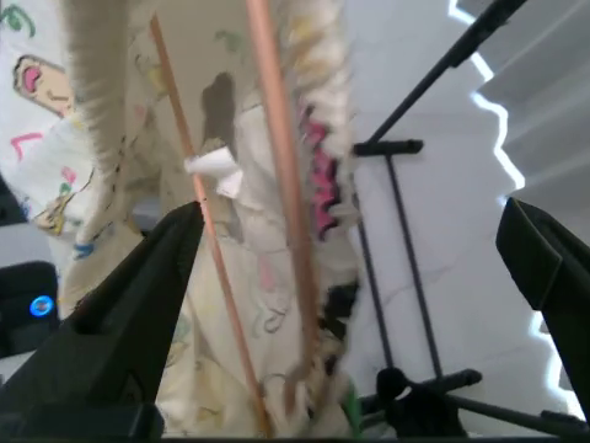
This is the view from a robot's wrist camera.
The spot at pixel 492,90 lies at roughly 1.39 m from the camera.
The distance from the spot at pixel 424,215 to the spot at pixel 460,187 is 0.18 m.
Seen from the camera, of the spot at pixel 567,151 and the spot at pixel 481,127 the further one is the spot at pixel 481,127.
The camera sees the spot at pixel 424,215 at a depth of 1.22 m.
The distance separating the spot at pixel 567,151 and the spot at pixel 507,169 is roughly 0.20 m.
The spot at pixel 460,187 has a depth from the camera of 1.27 m.
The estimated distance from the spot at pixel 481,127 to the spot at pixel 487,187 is 0.22 m.
